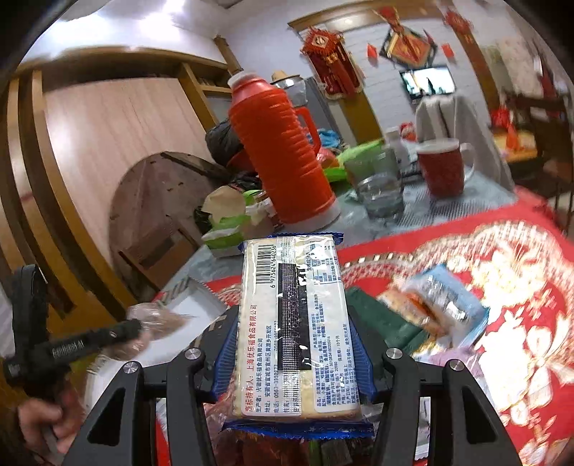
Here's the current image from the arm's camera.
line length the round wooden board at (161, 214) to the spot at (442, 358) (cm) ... 135.7
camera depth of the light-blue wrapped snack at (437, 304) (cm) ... 14.3
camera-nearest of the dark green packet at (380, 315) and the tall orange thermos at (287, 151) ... dark green packet
